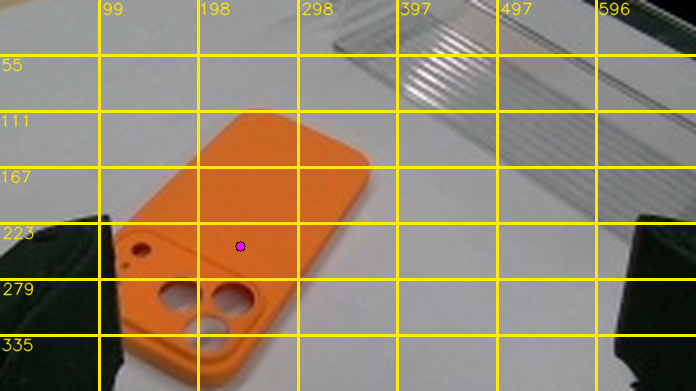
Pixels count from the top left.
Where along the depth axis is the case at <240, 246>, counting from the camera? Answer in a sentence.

The depth of the case at <240, 246> is 279 mm.

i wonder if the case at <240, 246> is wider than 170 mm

no

